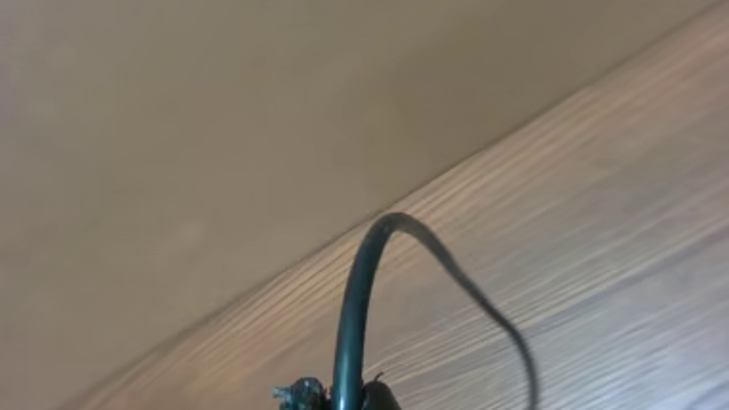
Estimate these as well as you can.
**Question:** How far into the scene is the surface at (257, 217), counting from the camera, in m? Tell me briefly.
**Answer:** The surface at (257, 217) is at a depth of 0.540 m.

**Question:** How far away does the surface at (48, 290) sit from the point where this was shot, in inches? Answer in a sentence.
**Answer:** From the lens, the surface at (48, 290) is about 20.8 in away.

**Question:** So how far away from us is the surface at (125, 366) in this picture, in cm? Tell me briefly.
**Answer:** The depth of the surface at (125, 366) is 64.4 cm.

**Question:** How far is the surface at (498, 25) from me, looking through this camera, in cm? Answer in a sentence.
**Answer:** Measured from the camera, the surface at (498, 25) is 46.8 cm away.

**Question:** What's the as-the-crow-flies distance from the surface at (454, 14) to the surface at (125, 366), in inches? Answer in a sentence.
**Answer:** The segment joining the surface at (454, 14) and the surface at (125, 366) has a length of 18.9 in.

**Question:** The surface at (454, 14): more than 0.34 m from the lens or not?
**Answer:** yes

